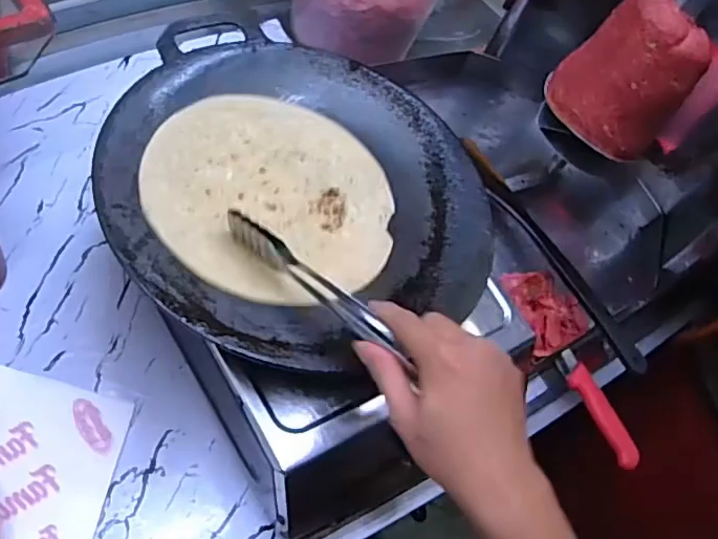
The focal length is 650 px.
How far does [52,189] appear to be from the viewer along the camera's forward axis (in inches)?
24.80

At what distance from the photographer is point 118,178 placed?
0.474 meters

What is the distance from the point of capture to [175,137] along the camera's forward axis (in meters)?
0.521

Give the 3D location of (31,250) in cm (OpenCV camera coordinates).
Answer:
(-32.5, -2.9, 59.2)

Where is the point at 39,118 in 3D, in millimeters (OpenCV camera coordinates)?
(-356, -191, 674)

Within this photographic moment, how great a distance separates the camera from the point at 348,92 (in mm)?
612

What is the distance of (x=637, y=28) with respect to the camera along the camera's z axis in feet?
1.910

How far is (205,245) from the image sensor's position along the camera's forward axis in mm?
475

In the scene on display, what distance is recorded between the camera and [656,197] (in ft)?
2.735

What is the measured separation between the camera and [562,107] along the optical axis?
2.239 ft

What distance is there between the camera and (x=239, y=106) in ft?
1.859
